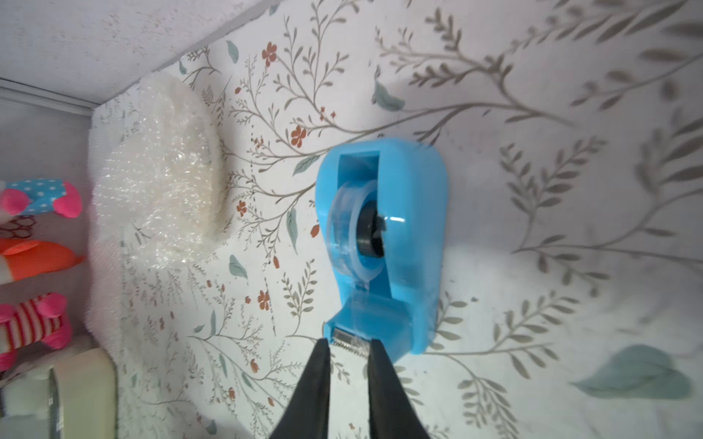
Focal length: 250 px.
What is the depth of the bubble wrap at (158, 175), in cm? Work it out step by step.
True size ≈ 17.7 cm
Endpoints: (158, 73), (158, 267)
Apparent size = 267 − 73 = 194 px
Distance = focal length × true size ÷ apparent size = 250 × 17.7 ÷ 194 = 22.8 cm
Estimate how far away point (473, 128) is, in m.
0.120
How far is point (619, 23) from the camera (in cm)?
9.2
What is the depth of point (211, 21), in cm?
28.1
